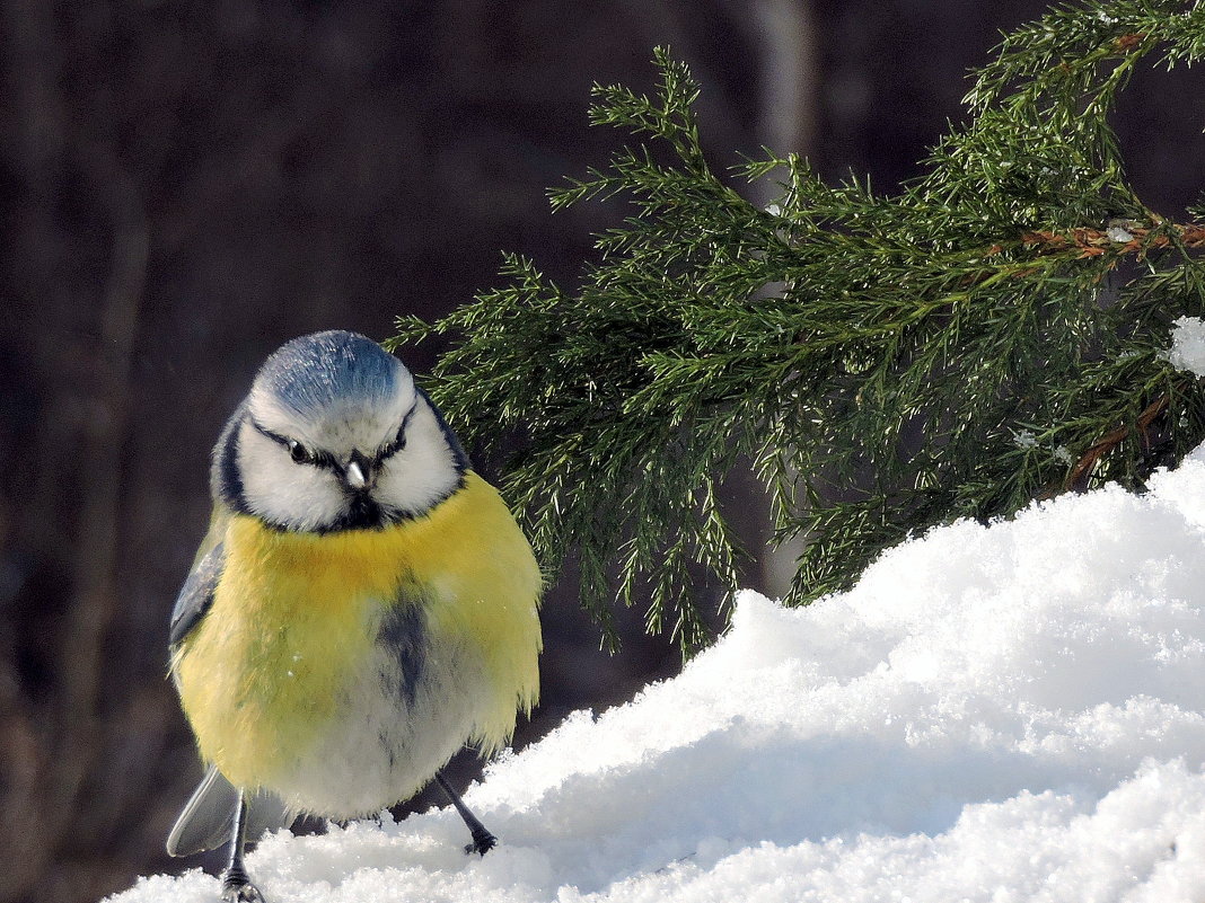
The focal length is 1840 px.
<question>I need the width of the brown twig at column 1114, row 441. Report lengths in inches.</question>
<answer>0.1 in</answer>
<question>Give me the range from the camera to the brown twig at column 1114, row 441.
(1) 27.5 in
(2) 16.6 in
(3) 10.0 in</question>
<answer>3</answer>
